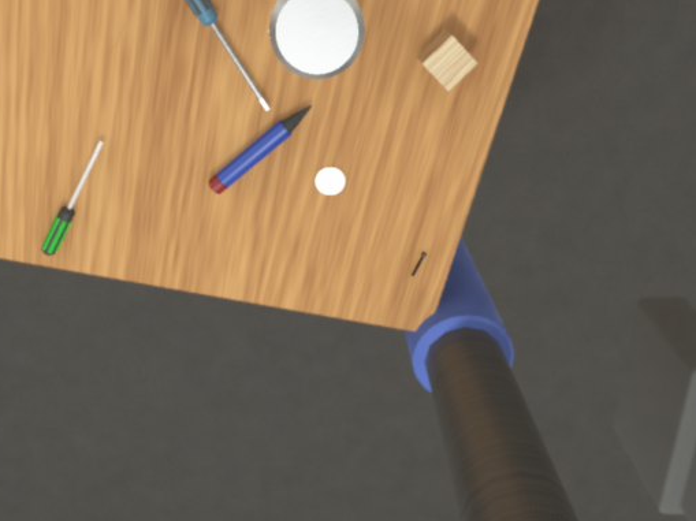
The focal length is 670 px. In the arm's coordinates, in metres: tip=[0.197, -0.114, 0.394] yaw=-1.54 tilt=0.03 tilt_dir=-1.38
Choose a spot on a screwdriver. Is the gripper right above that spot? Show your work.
Screwdriver: at (204, 11)
Spot straight below the gripper: (299, 44)
Error right in the image ~ -0.069 m
Error up in the image ~ 0.004 m
Image right, in the arm's axes = (cos(yaw), sin(yaw)) = (cos(-1.54), sin(-1.54)) = (0.031, -1.000)
Image up, in the arm's axes = (-sin(yaw), cos(yaw)) = (1.000, 0.031)
Move = error right * image right + error up * image up = -0.069 * (0.031, -1.000) + 0.004 * (1.000, 0.031) = (0.002, 0.069) m
Target = tip + move = (0.197, -0.114) + (0.002, 0.069) = (0.199, -0.045) m
Length of the move = sqrt(0.002**2 + 0.069**2) = 0.069 m
Lined up (within 0.02 m)? 0.069 >= 0.02, so no
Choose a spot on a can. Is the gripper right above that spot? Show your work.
Can: at (316, 25)
Spot straight below the gripper: (299, 44)
Error right in the image ~ 0.010 m
Error up in the image ~ 0.010 m
Image right, in the arm's axes = (cos(yaw), sin(yaw)) = (cos(-1.54), sin(-1.54)) = (0.031, -1.000)
Image up, in the arm's axes = (-sin(yaw), cos(yaw)) = (1.000, 0.031)
Move = error right * image right + error up * image up = 0.010 * (0.031, -1.000) + 0.010 * (1.000, 0.031) = (0.010, -0.010) m
Target = tip + move = (0.197, -0.114) + (0.010, -0.010) = (0.207, -0.124) m
Length of the move = sqrt(0.010**2 + (-0.010)**2) = 0.014 m
Lined up (within 0.02 m)? 0.014 < 0.02, so yes
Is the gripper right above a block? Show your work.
Block: at (446, 59)
Spot straight below the gripper: (299, 44)
Error right in the image ~ 0.103 m
Error up in the image ~ -0.030 m
Image right, in the arm's axes = (cos(yaw), sin(yaw)) = (cos(-1.54), sin(-1.54)) = (0.031, -1.000)
Image up, in the arm's axes = (-sin(yaw), cos(yaw)) = (1.000, 0.031)
Move = error right * image right + error up * image up = 0.103 * (0.031, -1.000) + (-0.030) * (1.000, 0.031) = (-0.027, -0.104) m
Target = tip + move = (0.197, -0.114) + (-0.027, -0.104) = (0.170, -0.218) m
Length of the move = sqrt((-0.027)**2 + (-0.104)**2) = 0.107 m
Lined up (within 0.02 m)? 0.107 >= 0.02, so no
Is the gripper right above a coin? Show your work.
Coin: at (330, 181)
Spot straight below the gripper: (299, 44)
Error right in the image ~ 0.019 m
Error up in the image ~ -0.131 m
Image right, in the arm's axes = (cos(yaw), sin(yaw)) = (cos(-1.54), sin(-1.54)) = (0.031, -1.000)
Image up, in the arm's axes = (-sin(yaw), cos(yaw)) = (1.000, 0.031)
Move = error right * image right + error up * image up = 0.019 * (0.031, -1.000) + (-0.131) * (1.000, 0.031) = (-0.130, -0.023) m
Target = tip + move = (0.197, -0.114) + (-0.130, -0.023) = (0.067, -0.137) m
Length of the move = sqrt((-0.130)**2 + (-0.023)**2) = 0.132 m
Lined up (within 0.02 m)? 0.132 >= 0.02, so no
